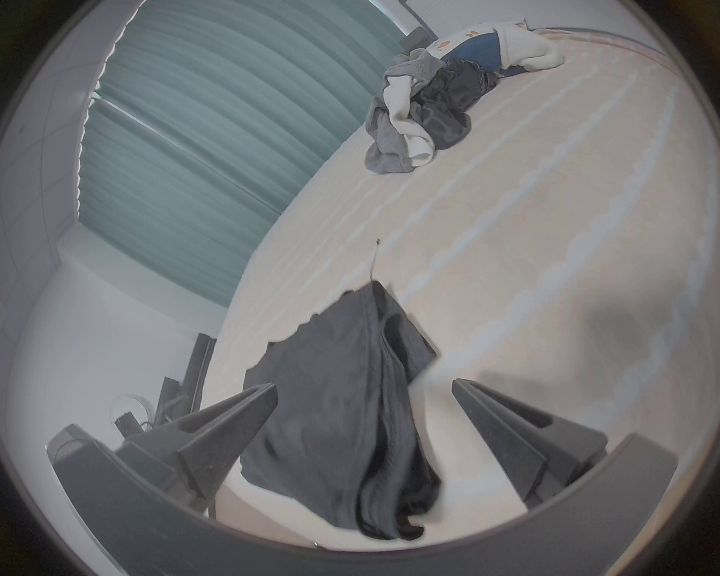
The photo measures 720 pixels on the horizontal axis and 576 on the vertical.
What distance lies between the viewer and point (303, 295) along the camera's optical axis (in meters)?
0.335

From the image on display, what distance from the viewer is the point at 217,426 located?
0.156 ft

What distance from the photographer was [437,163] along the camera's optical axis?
0.230 meters

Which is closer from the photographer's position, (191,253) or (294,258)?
(294,258)

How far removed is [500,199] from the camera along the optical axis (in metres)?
0.140

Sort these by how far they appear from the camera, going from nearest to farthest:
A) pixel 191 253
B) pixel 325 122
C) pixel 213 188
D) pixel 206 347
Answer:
pixel 325 122 < pixel 213 188 < pixel 191 253 < pixel 206 347

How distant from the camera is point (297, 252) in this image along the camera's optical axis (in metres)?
0.488

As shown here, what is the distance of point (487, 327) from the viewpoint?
112 millimetres

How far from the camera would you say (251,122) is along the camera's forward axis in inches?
40.16

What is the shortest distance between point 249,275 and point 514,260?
3.787 ft

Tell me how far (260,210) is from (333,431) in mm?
1810

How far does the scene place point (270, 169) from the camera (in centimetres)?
130.4

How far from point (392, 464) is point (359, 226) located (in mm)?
292

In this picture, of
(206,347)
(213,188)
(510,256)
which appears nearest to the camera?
(510,256)

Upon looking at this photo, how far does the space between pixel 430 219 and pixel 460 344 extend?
0.134 m

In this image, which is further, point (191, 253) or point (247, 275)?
point (191, 253)

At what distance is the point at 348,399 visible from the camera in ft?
0.490

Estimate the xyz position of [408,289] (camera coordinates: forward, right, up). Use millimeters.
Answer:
(176, 45, -1)

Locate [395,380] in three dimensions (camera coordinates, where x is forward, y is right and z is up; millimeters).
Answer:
(131, 26, -66)

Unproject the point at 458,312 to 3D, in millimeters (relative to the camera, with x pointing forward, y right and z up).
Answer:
(132, 72, -18)

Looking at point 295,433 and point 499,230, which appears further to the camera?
point 295,433

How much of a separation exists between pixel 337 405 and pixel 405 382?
68 mm

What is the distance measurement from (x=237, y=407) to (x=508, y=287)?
164 millimetres
